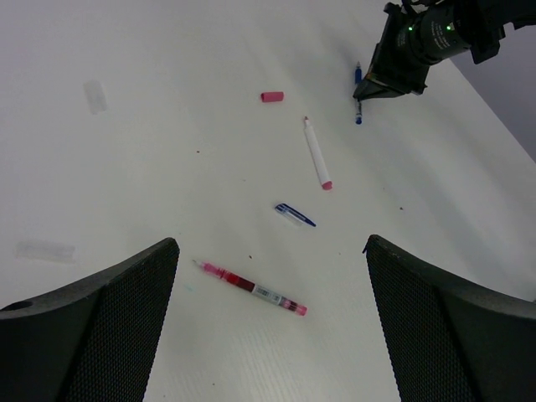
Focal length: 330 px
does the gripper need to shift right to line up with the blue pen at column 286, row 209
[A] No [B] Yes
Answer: [B]
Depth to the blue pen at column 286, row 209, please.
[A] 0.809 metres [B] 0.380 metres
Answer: [B]
